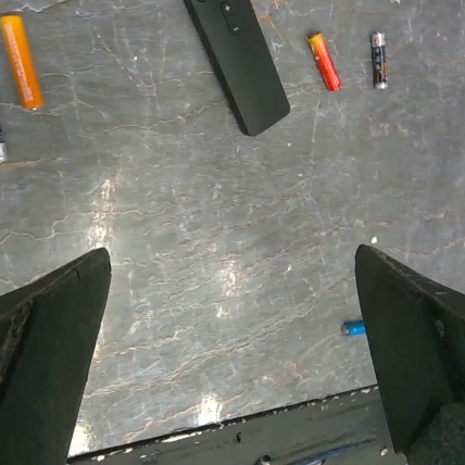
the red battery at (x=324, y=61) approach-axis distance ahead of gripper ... 0.193 metres
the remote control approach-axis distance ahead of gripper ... 0.163 metres
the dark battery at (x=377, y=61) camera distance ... 0.336 metres
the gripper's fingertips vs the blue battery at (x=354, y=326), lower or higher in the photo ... higher
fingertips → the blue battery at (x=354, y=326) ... 0.282 metres
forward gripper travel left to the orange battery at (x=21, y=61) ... 0.103 metres
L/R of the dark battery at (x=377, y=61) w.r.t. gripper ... right
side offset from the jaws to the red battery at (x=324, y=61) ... right: 0.066 metres
